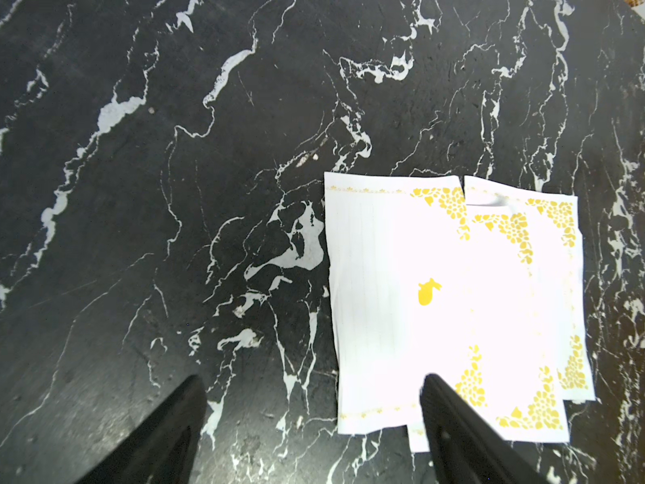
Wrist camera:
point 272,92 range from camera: 17.1 cm
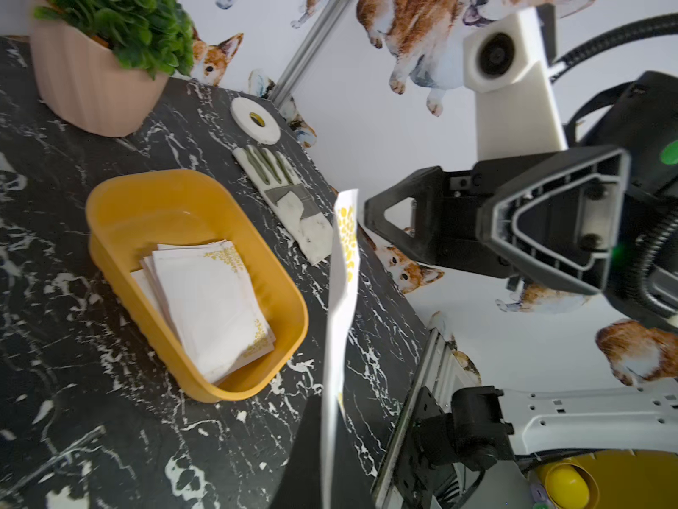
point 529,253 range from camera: 11.7 cm
